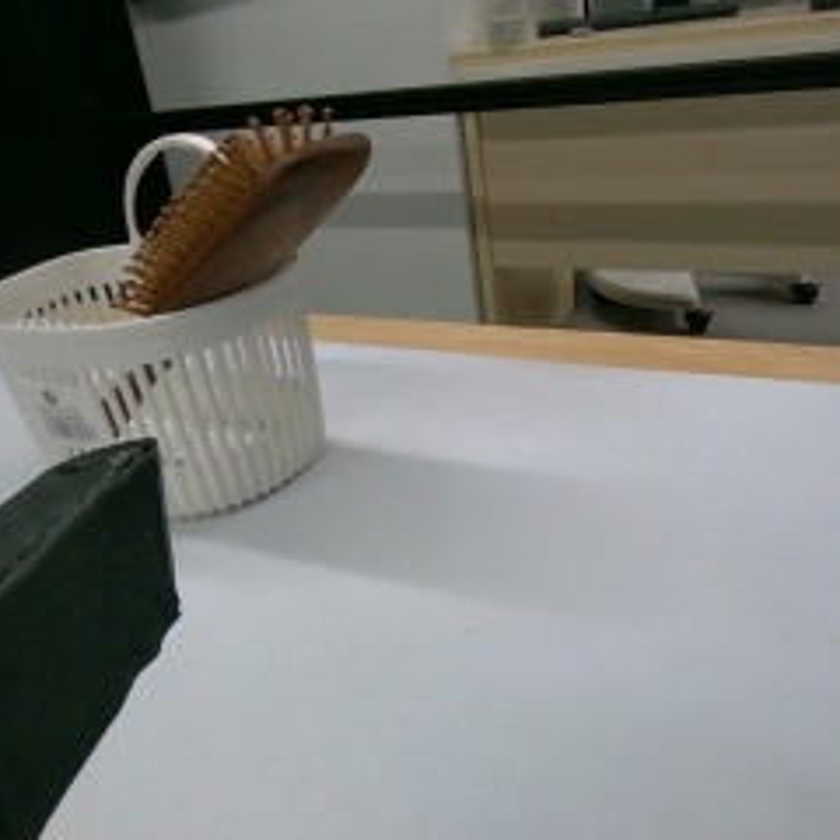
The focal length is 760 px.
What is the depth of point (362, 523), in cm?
33.4
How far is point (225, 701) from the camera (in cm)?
25.3
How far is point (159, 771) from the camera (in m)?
0.231
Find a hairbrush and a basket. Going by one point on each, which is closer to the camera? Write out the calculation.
Hairbrush: pixel (274, 180), depth ≈ 26.8 cm
Basket: pixel (197, 376), depth ≈ 32.0 cm
Comparison: 26.8 < 32.0
Closer to the camera: hairbrush
